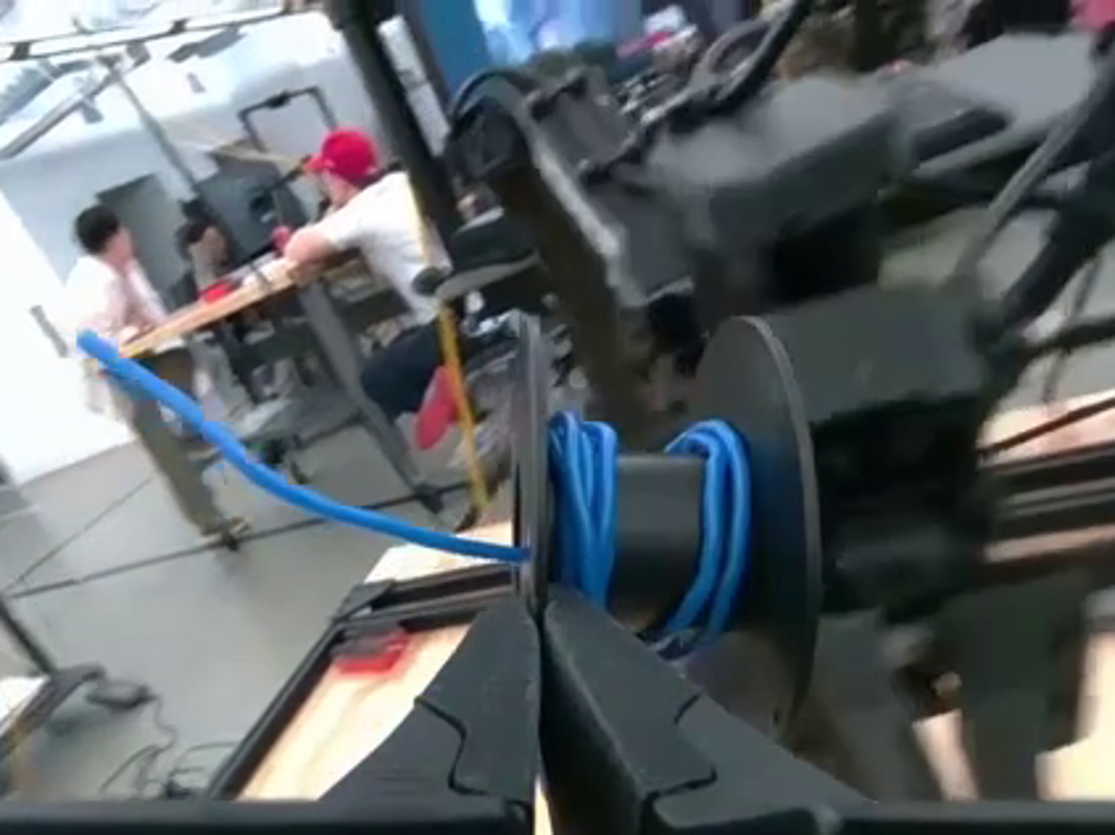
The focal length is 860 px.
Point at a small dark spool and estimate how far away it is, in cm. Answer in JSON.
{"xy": [657, 478], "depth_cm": 14.5}
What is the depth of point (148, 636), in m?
3.242
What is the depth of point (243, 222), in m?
3.539
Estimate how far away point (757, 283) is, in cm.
25.0
